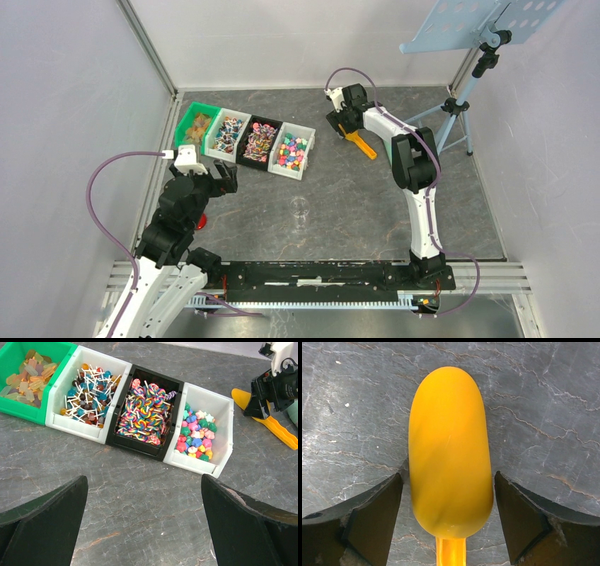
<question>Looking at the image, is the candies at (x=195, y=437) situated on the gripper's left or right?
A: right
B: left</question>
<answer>A</answer>
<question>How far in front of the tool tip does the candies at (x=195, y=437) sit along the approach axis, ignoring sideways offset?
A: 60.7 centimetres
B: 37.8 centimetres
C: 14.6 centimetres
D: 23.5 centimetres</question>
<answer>D</answer>
